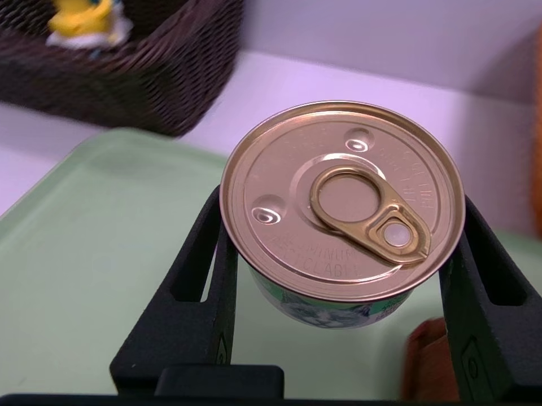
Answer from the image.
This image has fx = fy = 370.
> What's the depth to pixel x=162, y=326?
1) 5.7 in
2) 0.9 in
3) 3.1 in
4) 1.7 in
3
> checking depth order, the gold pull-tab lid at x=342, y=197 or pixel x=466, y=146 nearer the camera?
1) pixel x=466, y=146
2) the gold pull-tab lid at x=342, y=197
2
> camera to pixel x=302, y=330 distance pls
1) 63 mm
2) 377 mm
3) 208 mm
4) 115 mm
3
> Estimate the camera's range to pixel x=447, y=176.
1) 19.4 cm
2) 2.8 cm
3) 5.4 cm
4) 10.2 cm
4
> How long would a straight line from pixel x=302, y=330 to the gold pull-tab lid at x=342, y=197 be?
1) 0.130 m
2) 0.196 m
1
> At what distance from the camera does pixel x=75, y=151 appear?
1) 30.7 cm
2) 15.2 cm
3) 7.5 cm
1
